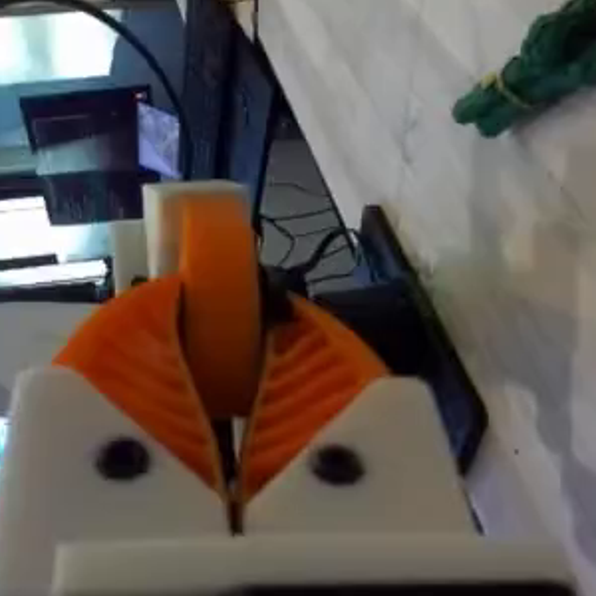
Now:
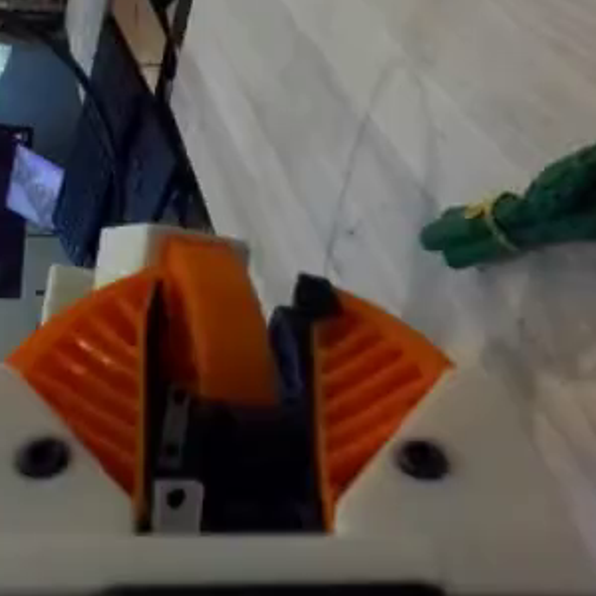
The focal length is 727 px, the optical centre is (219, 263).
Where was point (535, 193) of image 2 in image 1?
[525, 51]
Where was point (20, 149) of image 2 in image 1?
[142, 108]
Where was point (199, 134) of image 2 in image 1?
[285, 59]
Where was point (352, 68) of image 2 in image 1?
out of view
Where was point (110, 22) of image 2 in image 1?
out of view
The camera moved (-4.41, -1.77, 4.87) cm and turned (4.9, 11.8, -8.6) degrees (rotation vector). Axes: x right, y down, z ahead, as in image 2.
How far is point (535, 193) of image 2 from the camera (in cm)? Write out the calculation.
Same point in image 1: (525, 51)
Lens distortion: small
Without the rotation = (525, 51) rotated by (-4.9, -11.8, 8.6) degrees = (378, 161)
Parallax in x = 378 - 535 = -157 px
Pixels from centre = 378 - 219 = 159 px
Depth = (focal length · move right - pixels from centre · move ahead) / parallax = (727 · (-4.41) - 159 · 4.87) / (-157) = (-3206.07 - 774.33) / (-157) = -3980.4 / (-157) = 25.4 cm
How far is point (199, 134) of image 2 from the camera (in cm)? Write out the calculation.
Same point in image 1: (285, 59)
Lens distortion: small
Without the rotation = (285, 59) rotated by (-4.9, -11.8, 8.6) degrees = (160, 126)
Parallax in x = 160 - 199 = -39 px
Pixels from centre = 160 - 219 = -59 px
Depth = (focal length · move right - pixels from centre · move ahead) / parallax = (727 · (-4.41) - (-59) · 4.87) / (-39) = (-3206.07 - (-287.33)) / (-39) = -2918.74 / (-39) = 74.8 cm
